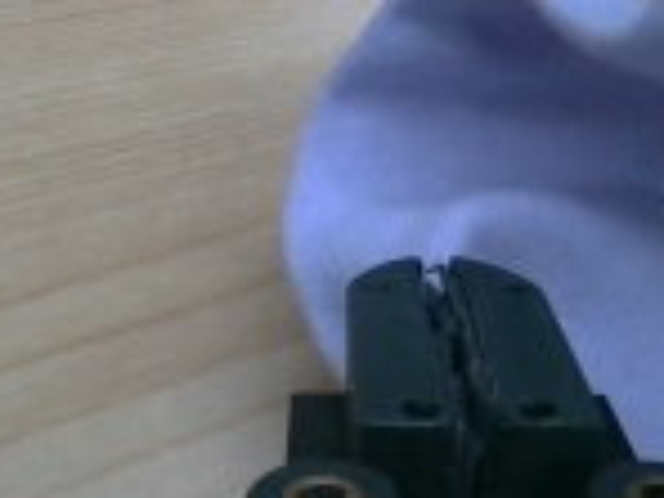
(1) the camera and the lilac sock at (598, 199) less than 20 cm apart? Reply YES or NO.
Solution: YES
(2) I want to know how far the surface at (213, 100) is from the camera.
Solution: approx. 16.9 cm
(3) From the camera's viewpoint, is the surface at (329, 271) closer in than the surface at (504, 15)? Reply YES or NO.
Solution: YES
(4) Work out how far the surface at (450, 136) is from the camera's viewpoint.
Solution: approx. 13.6 cm
